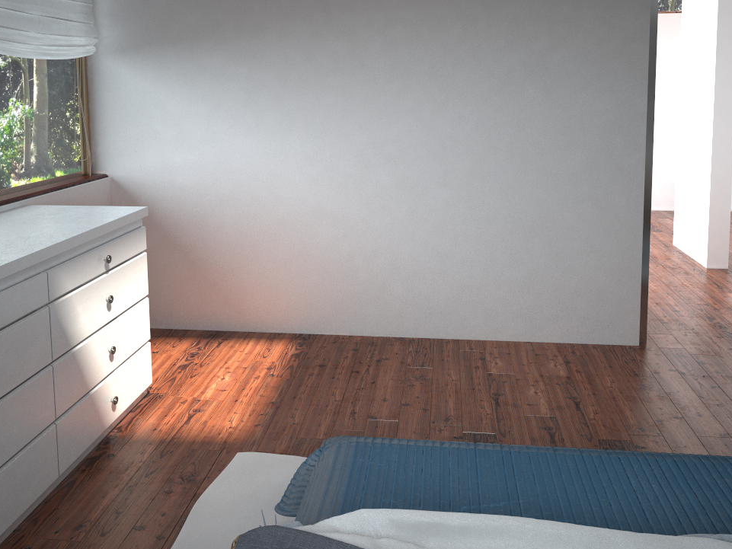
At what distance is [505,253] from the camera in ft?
12.1

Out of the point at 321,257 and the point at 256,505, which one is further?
the point at 321,257

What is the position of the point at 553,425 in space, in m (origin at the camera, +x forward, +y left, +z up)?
(2.94, -0.78, -0.62)

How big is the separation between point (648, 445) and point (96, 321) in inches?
87.2

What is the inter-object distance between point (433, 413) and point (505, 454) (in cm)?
91

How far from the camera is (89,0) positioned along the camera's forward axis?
3.50 meters

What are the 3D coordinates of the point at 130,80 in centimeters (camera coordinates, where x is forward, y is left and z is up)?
(367, 135, 110)

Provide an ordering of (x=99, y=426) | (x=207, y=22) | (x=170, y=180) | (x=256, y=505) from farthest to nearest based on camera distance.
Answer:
1. (x=170, y=180)
2. (x=207, y=22)
3. (x=99, y=426)
4. (x=256, y=505)

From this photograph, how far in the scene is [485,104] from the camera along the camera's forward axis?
11.4 feet

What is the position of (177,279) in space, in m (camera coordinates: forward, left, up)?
(3.97, 1.10, -0.03)

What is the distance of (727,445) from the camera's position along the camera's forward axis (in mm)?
2769

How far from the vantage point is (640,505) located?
6.24 ft

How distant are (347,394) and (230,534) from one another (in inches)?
41.7

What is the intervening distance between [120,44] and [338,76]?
4.16 ft

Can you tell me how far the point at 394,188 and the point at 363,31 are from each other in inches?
34.5

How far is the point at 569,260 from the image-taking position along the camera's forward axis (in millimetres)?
3656

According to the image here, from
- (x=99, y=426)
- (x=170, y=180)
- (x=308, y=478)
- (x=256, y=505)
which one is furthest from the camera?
(x=170, y=180)

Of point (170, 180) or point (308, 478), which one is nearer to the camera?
point (308, 478)

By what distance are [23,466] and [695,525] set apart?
1994 mm

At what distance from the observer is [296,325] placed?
3.95 m

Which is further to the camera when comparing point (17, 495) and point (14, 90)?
point (14, 90)

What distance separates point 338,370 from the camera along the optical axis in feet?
11.4

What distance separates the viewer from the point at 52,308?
236 cm
